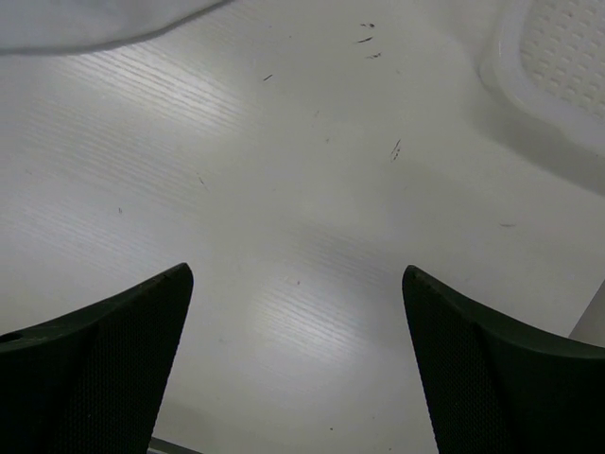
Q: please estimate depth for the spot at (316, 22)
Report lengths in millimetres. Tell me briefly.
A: Roughly 279 mm from the viewpoint.
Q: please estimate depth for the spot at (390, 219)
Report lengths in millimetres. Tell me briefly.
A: Roughly 315 mm from the viewpoint.
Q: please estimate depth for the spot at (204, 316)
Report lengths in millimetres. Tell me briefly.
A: Roughly 324 mm from the viewpoint.
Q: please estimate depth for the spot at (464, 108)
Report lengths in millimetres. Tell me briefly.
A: Roughly 298 mm from the viewpoint.
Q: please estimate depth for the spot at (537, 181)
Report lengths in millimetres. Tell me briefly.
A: Roughly 314 mm from the viewpoint.
